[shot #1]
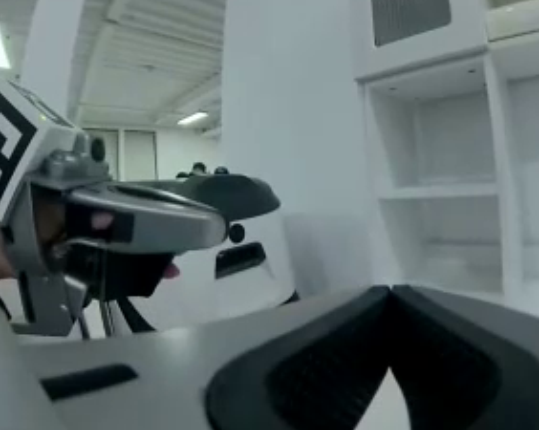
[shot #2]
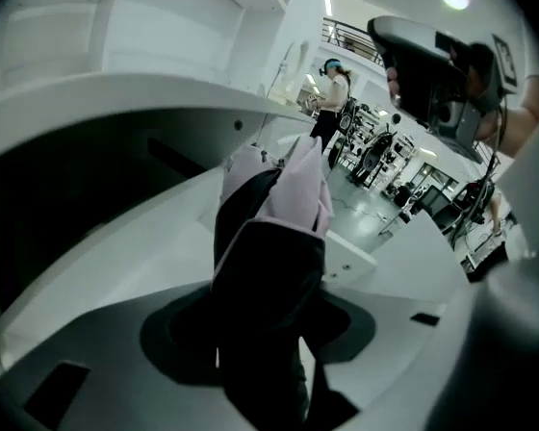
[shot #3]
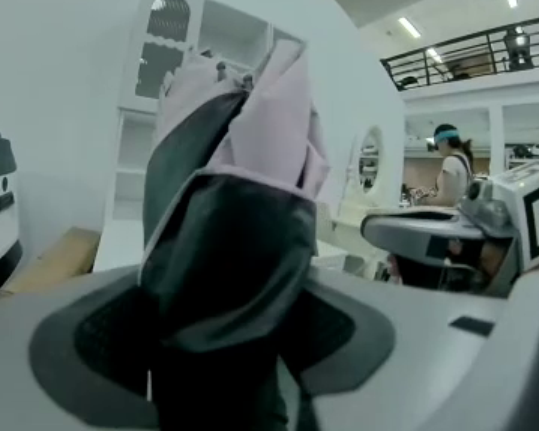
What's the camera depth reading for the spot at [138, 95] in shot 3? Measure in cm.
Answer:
About 69 centimetres.
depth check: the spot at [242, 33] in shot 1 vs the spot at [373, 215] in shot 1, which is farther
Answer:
The spot at [242, 33] in shot 1 is the more distant one.
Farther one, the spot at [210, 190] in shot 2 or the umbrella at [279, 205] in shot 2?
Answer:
The spot at [210, 190] in shot 2.
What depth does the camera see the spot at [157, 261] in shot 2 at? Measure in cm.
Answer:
Approximately 15 centimetres.
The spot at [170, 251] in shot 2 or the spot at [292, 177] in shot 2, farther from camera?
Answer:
That's the spot at [170, 251] in shot 2.
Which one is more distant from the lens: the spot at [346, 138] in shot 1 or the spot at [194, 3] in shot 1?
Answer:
The spot at [194, 3] in shot 1 is the farther one.
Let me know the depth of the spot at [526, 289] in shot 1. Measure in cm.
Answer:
47 centimetres or so.
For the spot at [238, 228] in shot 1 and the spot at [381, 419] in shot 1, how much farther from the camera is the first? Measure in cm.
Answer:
53 centimetres, approximately.
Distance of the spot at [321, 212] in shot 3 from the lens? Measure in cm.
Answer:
I'd estimate 171 centimetres.
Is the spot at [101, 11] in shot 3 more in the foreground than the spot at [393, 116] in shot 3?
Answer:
Yes.
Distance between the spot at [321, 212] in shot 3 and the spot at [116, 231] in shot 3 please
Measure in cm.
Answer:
Approximately 135 centimetres.
